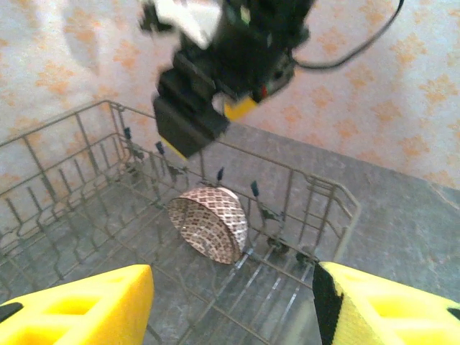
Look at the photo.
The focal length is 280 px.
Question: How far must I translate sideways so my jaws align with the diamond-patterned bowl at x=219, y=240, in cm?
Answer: 1.5 left

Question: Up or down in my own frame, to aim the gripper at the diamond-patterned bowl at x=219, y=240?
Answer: down

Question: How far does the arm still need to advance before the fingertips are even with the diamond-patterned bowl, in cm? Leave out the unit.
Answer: 25.1

